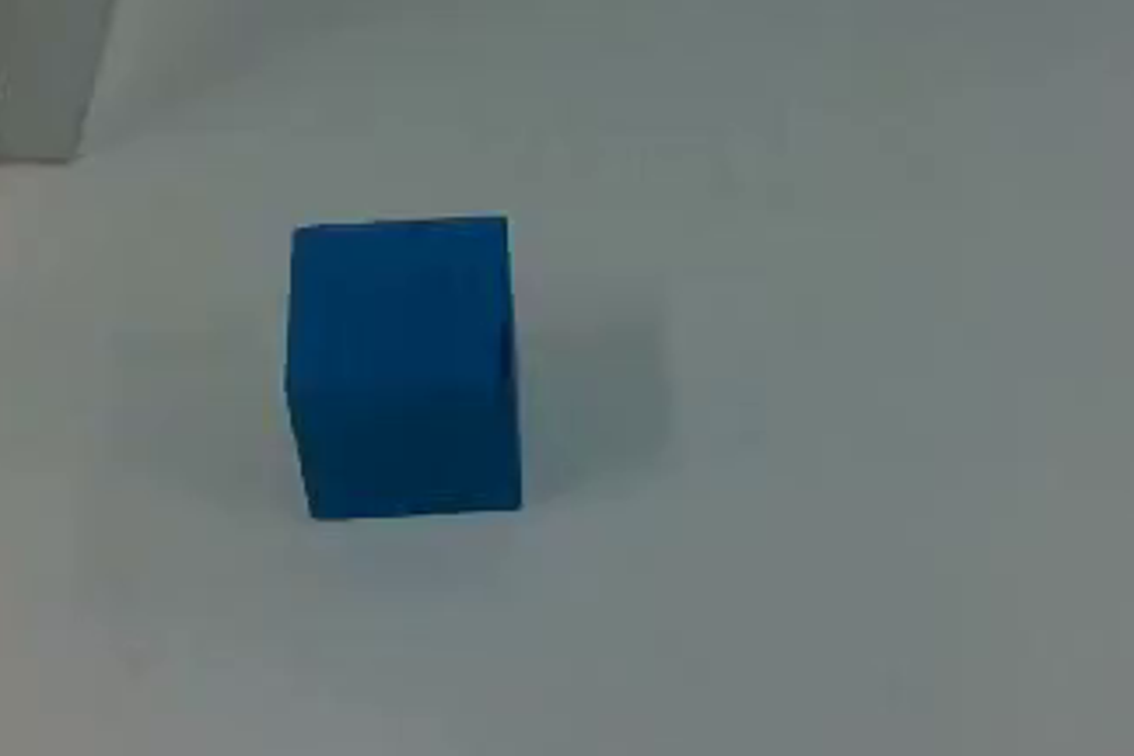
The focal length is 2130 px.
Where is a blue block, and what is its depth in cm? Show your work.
Location: (400, 306)
Edges: (394, 221), (409, 511)
Size in pixels = √((409 - 394)² + (511 - 221)²) = 290 px
Real size ≈ 6.7 cm
Depth = focal length × real size / size in pixels = 2130 × 6.7 / 290 = 49.2 cm
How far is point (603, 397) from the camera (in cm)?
51.8
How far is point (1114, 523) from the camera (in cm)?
48.8
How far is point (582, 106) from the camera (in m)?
0.590
